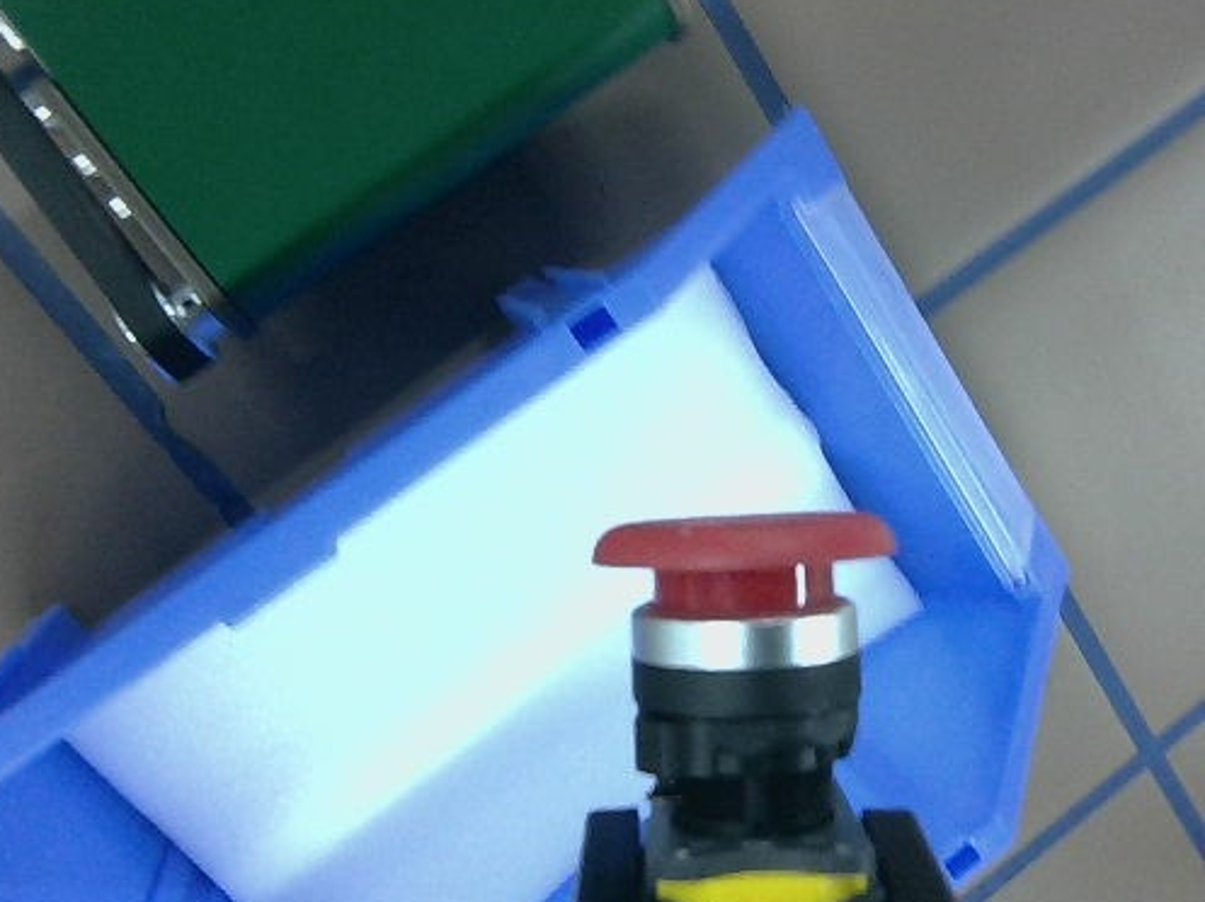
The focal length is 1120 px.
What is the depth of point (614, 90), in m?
0.390
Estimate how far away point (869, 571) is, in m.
0.438
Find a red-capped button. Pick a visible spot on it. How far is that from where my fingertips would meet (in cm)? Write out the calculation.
Where the fingertips would meet: at (751, 887), depth ≈ 16.0 cm
Red-capped button: at (723, 568), depth ≈ 14.4 cm
Forward = object depth − fingertip depth = 14.4 − 16.0 = -1.6 cm
Right of the fingertips ≈ -0.5 cm
Down from the fingertips ≈ -4.7 cm
Total distance = √(forward² + right² + down²) = √((-1.6)² + (-0.5)² + (-4.7)²) = 5.0 cm
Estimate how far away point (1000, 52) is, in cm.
43.0
